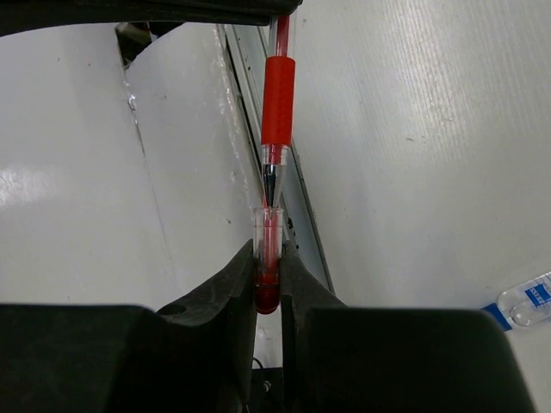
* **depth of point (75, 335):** 0.032 meters
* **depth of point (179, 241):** 0.418 meters
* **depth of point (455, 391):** 0.029 meters
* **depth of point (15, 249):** 0.564 meters
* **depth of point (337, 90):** 0.331 meters
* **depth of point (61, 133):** 0.497 meters
